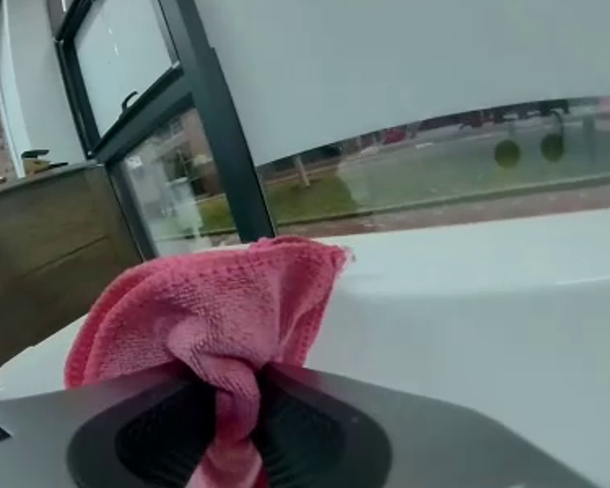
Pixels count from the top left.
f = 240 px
Relative to the camera, the spot at 265,174 sits at a depth of 712 mm.
The distance separating the spot at 91,277 and the spot at 265,174 is roughly 534 mm.
The straight-line distance between the spot at 417,83 and the spot at 152,137 is 937 mm.
From the lens, the spot at 454,179 is about 538 mm away.
The distance between the camera and the spot at 91,277 comes out to 343 mm.
The depth of the spot at 152,137 is 828 mm.
Between the spot at 134,132 and the spot at 169,327, the distance is 1031 mm.
